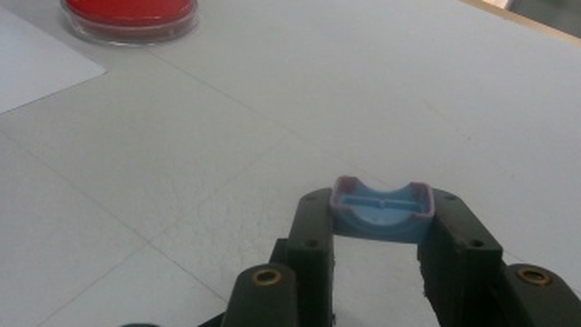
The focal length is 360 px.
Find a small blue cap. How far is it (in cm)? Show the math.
Pixel: (381, 207)
Opposite edges: (330, 206), (432, 214)
Span in the image = √((432 − 330)² + (214 − 206)²) = 102 px
True span ≈ 2.3 cm
Distance = focal length × true span ÷ span in the image = 360 × 2.3 ÷ 102 = 8.1 cm
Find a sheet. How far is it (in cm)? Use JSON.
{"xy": [34, 69], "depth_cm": 19.5}
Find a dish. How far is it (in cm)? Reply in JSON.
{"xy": [129, 15], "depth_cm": 22.2}
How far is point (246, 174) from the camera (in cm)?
17.2
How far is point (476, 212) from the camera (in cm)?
18.2
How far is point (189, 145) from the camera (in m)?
0.178
